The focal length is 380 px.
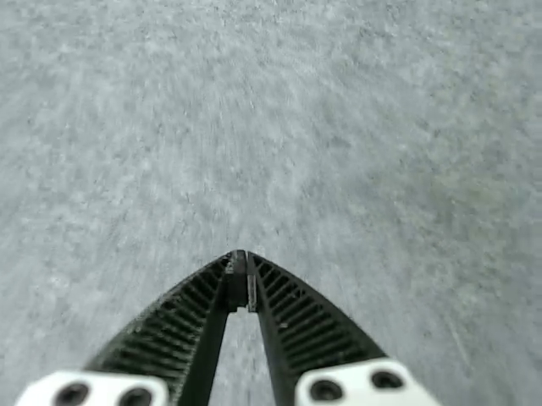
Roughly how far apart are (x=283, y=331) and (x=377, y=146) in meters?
0.171

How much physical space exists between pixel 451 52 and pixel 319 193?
0.116 metres

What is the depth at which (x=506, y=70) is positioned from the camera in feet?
0.757

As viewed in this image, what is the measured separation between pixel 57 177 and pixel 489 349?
283 mm

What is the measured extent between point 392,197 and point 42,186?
0.219 meters

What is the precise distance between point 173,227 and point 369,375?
180 mm

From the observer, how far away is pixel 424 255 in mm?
230

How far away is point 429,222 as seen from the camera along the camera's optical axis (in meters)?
0.230

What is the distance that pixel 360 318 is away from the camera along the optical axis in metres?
0.230

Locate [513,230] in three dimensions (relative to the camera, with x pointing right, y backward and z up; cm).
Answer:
(14.8, -22.7, -1.9)

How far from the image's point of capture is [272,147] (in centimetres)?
23.7

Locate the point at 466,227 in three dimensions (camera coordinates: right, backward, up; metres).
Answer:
(0.121, -0.229, -0.017)

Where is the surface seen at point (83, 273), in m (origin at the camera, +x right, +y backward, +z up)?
(-0.110, -0.239, -0.046)

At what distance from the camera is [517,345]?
22.5 cm

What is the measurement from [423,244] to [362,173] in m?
0.055

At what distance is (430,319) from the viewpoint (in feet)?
0.748

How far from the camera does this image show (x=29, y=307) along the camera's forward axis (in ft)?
0.806

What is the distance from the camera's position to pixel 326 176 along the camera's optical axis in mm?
233
